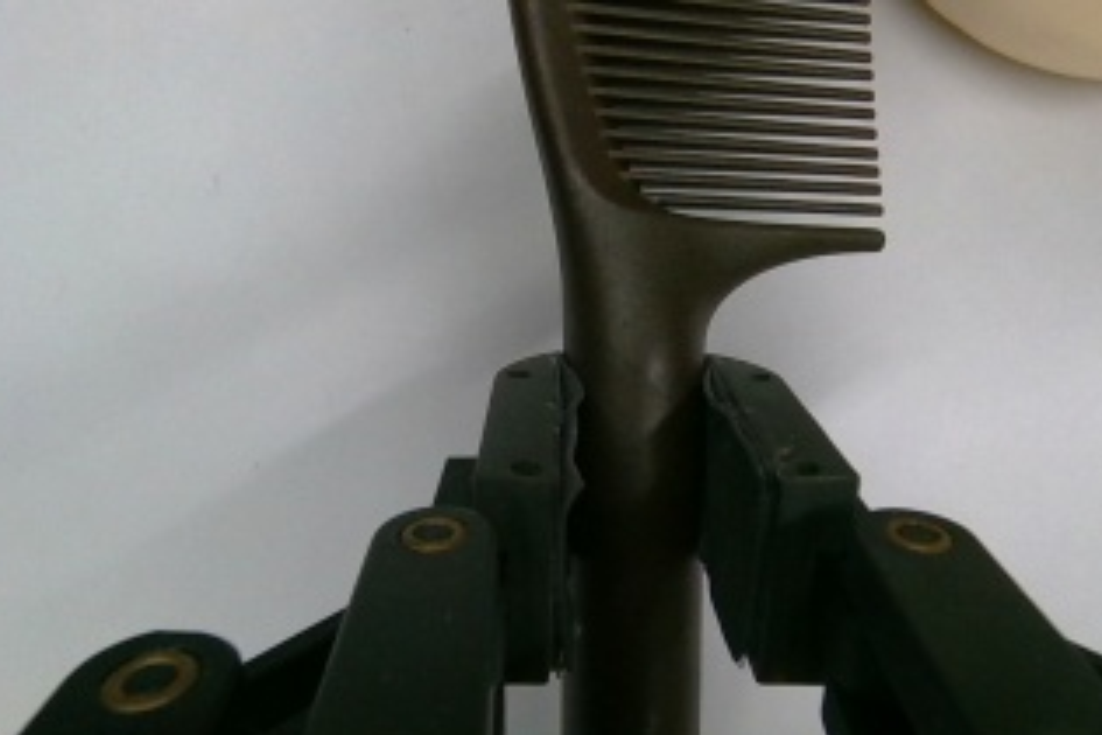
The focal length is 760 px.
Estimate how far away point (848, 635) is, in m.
0.074
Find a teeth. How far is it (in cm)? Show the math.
Location: (732, 96)
Opposite edges: (599, 108), (869, 108)
Apparent size = 869 - 599 = 270 px
Physical size ≈ 3.8 cm
Distance = focal length · physical size / apparent size = 760 · 3.8 / 270 = 10.7 cm
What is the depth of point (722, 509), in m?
0.092
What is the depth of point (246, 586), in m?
0.130
